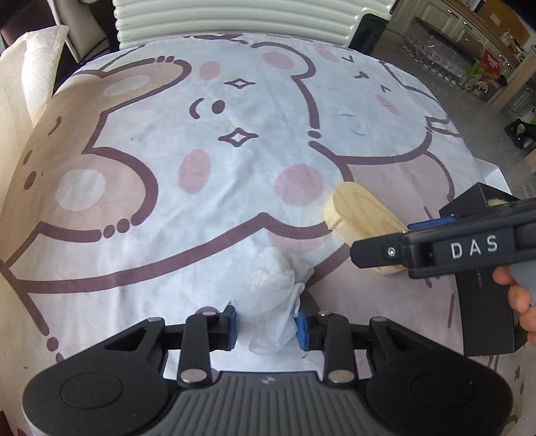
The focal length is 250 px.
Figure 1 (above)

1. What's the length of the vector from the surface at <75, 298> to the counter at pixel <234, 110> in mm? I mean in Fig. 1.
239 mm.
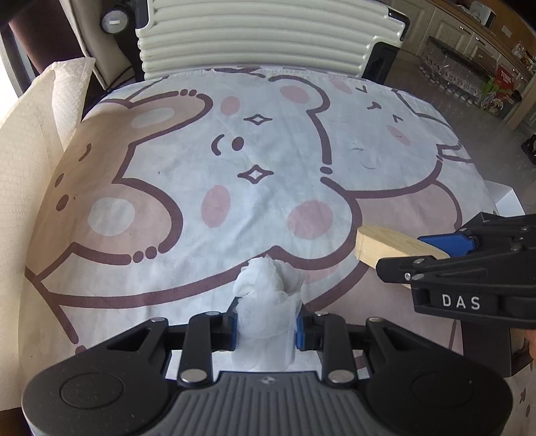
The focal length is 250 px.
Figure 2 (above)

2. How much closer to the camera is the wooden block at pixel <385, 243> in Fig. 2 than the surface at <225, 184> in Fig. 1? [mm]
30 mm.
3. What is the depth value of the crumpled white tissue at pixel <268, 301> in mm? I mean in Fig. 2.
127 mm.
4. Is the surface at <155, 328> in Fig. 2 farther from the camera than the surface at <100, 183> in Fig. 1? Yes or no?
No.
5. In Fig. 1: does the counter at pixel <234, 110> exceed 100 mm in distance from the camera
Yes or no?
Yes.
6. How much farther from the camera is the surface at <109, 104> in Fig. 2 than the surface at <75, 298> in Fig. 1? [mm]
158 mm.
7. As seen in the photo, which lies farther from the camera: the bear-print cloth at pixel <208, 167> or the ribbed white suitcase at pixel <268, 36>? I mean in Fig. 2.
The ribbed white suitcase.
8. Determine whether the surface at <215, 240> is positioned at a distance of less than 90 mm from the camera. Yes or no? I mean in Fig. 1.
No.
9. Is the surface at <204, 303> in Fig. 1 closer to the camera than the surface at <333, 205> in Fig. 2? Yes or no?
Yes.
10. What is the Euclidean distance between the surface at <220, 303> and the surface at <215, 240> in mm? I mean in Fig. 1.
47 mm.
